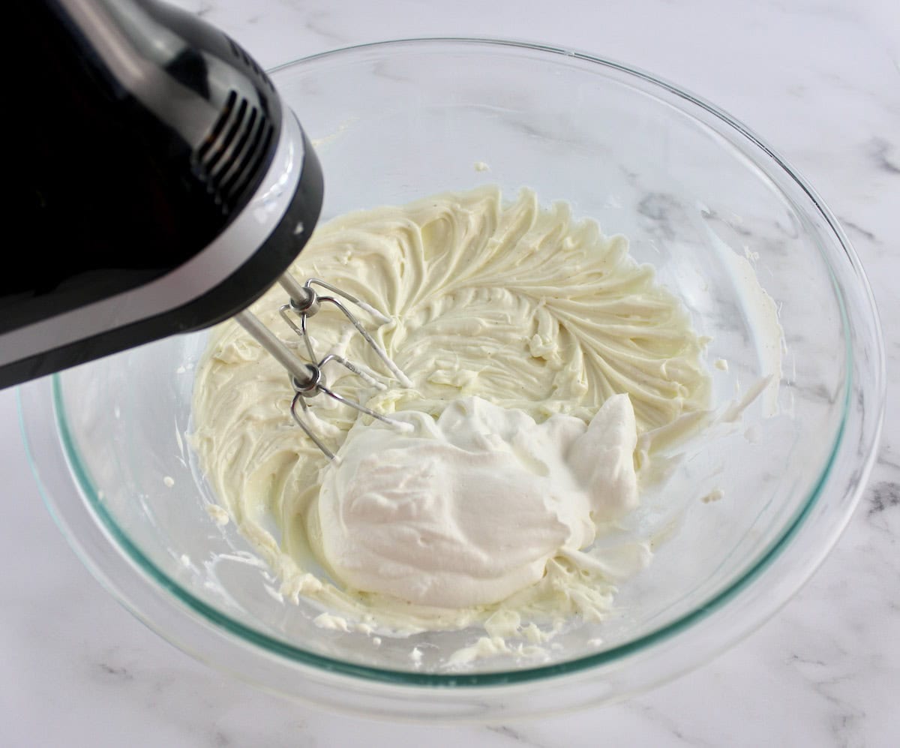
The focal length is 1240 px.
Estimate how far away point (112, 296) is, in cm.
29.8
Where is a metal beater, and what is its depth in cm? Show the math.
Location: (313, 366)
Edge pixels: (279, 278), (385, 422)
Size in the image = √((385 − 279)² + (422 − 278)²) = 179 px
Real size ≈ 5.4 cm
Depth = focal length × real size ÷ size in the image = 1240 × 5.4 ÷ 179 = 37.4 cm
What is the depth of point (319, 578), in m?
0.394
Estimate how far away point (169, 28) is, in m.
0.295
